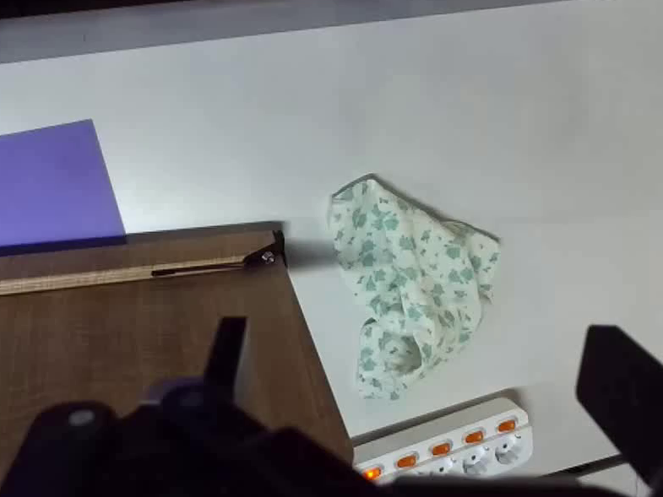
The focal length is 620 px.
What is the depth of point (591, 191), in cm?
69.2
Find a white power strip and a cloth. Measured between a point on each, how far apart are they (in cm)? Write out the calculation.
White power strip: pixel (476, 442), depth ≈ 72.2 cm
Cloth: pixel (416, 259), depth ≈ 61.5 cm
Difference in the image plane ≈ 23.0 cm
Depth difference = 72.2 - 61.5 = 10.7 cm
Straight-line distance = sqrt(difference in the image plane^2 + depth difference^2) = sqrt(23.0^2 + 10.7^2) = 25.4 cm
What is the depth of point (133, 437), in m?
0.11
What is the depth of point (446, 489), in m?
0.10
